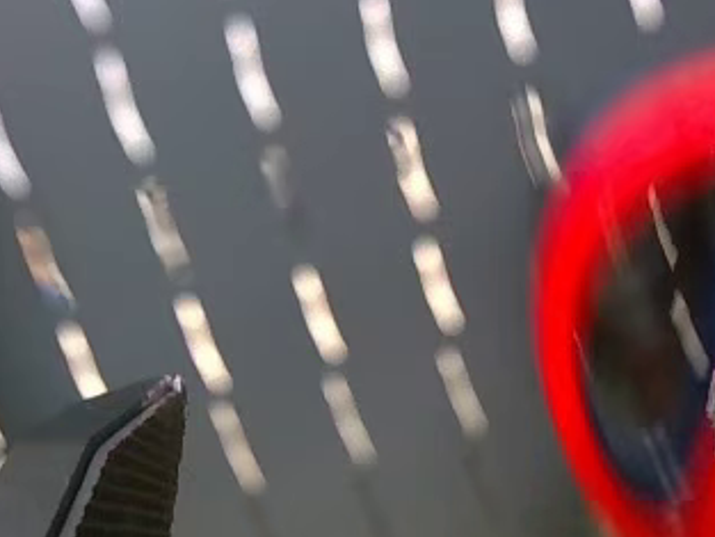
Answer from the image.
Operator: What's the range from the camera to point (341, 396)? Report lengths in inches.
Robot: 6.4
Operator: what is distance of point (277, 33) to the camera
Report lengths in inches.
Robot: 5.7
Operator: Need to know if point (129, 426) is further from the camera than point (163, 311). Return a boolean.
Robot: False
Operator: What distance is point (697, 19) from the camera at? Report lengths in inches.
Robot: 5.7
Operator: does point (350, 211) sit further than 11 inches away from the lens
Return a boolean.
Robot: False
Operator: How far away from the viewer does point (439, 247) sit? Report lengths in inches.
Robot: 6.1
